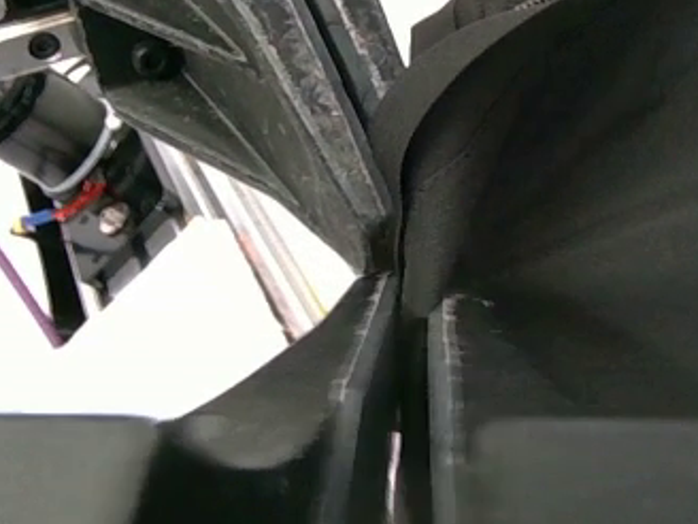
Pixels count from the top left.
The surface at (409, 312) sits 5.0 inches from the camera.
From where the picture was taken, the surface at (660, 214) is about 6.3 inches away.
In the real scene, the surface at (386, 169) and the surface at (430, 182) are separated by 0.3 inches, point to point.
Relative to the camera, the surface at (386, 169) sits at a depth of 4.8 inches.
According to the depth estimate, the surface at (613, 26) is 6.3 inches from the camera.
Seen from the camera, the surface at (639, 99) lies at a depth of 6.4 inches.
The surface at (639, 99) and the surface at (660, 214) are 1.0 inches apart.
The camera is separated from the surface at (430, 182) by 4.9 inches.
